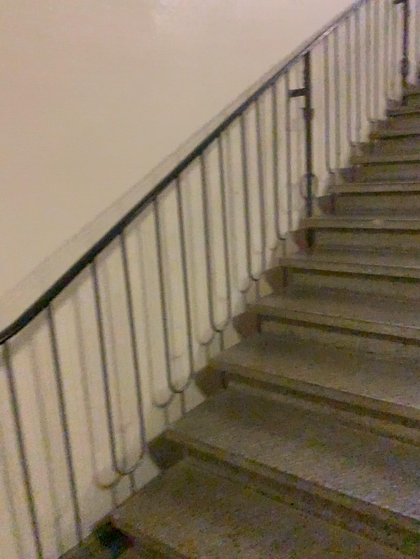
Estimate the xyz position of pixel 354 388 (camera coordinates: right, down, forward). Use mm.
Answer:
(522, 415, 1674)

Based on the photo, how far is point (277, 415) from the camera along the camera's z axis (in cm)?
180

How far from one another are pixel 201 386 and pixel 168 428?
25 centimetres

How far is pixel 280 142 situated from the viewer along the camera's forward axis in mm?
2594

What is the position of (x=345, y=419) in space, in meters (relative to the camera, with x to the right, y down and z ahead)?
(0.50, 0.54, 1.72)

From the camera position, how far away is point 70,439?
1713 millimetres

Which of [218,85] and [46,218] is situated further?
[218,85]

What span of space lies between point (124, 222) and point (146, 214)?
0.12 metres

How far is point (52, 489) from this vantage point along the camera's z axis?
168 cm

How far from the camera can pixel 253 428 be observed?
174 cm

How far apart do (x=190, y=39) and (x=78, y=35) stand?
1.90 ft

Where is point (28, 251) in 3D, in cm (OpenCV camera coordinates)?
(-59, -7, 152)

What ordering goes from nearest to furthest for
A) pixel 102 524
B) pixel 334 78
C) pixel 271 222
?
1. pixel 102 524
2. pixel 271 222
3. pixel 334 78

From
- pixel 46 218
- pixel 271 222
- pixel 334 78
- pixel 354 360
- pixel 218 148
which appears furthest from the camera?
pixel 334 78

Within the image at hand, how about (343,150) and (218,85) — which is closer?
(218,85)

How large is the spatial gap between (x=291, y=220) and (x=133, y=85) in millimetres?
1320

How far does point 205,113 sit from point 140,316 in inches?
38.2

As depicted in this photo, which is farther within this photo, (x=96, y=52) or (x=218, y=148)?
(x=218, y=148)

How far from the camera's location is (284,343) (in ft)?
6.93

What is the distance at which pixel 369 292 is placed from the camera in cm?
217

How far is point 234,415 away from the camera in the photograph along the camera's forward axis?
6.03 ft

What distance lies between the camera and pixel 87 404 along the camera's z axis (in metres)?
1.78

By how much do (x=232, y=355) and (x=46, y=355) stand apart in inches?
32.1
